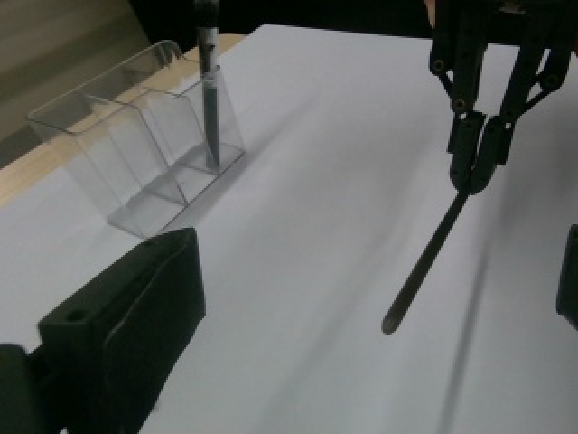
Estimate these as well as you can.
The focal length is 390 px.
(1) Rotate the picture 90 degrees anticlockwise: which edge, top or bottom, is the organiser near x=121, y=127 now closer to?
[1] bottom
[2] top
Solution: [1] bottom
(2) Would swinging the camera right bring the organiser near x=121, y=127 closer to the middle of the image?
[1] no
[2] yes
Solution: [1] no
